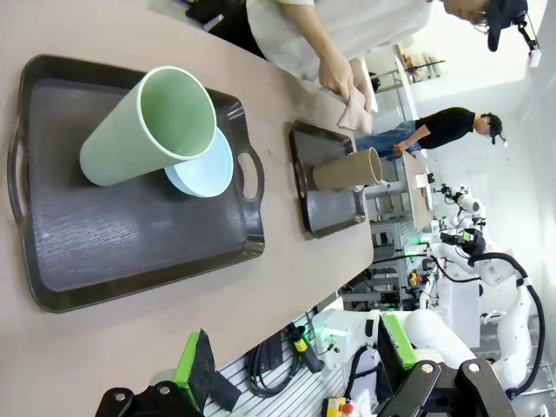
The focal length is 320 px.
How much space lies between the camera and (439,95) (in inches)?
131.35

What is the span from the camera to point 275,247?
627 mm

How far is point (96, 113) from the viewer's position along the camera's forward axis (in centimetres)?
33.8

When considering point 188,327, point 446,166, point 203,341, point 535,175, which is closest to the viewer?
point 203,341

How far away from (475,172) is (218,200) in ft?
15.085

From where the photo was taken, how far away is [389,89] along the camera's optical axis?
3803 mm

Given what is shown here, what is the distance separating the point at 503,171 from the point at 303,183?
434.4 centimetres

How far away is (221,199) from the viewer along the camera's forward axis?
0.510 m

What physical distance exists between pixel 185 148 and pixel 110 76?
0.178 m

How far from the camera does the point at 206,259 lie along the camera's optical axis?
462 millimetres

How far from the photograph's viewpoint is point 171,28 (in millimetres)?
457

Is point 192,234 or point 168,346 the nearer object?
point 168,346

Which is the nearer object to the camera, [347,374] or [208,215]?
[208,215]

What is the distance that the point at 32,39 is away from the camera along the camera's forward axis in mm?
257

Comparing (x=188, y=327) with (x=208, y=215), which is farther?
(x=208, y=215)

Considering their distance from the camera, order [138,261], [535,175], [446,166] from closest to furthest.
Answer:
[138,261] < [535,175] < [446,166]

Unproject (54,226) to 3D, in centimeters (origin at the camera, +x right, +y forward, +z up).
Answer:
(-24.3, 28.3, -1.4)

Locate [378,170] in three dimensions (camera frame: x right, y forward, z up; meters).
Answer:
(0.248, 0.751, 0.106)

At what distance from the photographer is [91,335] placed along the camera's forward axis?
30.1cm

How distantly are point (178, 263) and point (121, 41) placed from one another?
337 millimetres

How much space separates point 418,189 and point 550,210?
2.471 m

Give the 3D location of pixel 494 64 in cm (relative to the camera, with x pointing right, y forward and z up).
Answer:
(264.2, 289.5, 181.7)

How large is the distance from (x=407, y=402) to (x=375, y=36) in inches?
34.36
